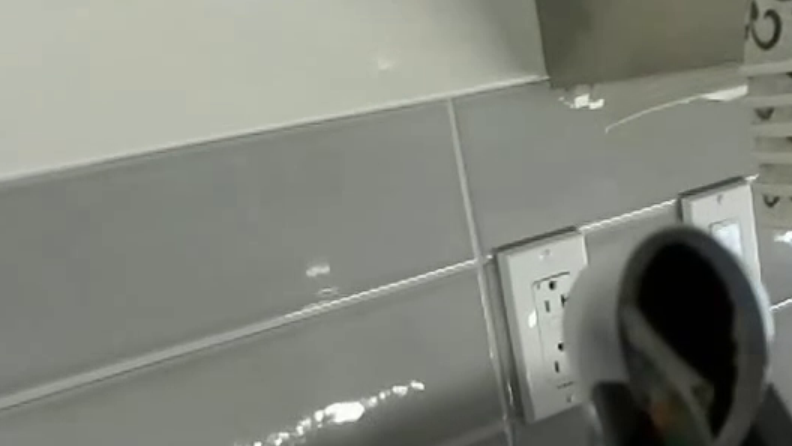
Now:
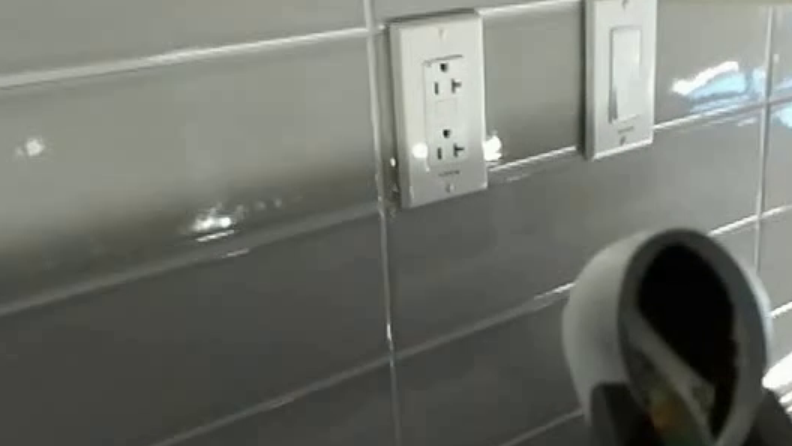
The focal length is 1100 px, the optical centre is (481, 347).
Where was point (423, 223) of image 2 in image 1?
[545, 434]
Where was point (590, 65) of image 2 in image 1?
hidden
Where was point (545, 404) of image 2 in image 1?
out of view
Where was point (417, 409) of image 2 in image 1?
out of view
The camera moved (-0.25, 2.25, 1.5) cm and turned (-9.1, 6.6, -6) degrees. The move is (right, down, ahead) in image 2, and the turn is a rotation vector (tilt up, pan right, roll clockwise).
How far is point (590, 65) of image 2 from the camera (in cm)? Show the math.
In image 1: hidden, so can't triangulate
Estimated depth ≈ 76.4 cm
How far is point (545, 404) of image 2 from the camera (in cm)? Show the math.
In image 1: out of view, so can't triangulate
Estimated depth ≈ 84.4 cm
